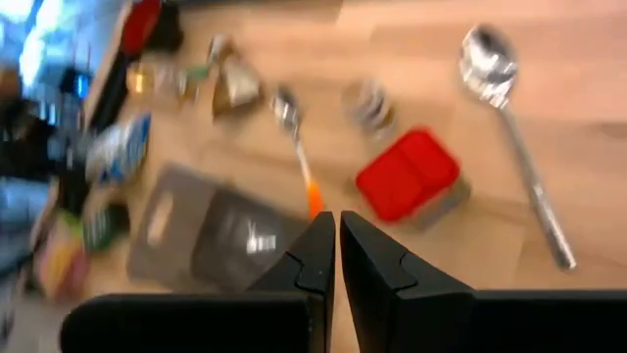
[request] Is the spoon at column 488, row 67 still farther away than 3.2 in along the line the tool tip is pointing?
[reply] Yes
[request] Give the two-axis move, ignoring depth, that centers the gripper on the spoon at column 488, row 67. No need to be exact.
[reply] 5 in right / 2 in up
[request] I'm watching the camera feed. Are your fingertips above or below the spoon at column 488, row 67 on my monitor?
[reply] Below
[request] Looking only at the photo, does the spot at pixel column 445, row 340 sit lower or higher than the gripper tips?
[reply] Lower
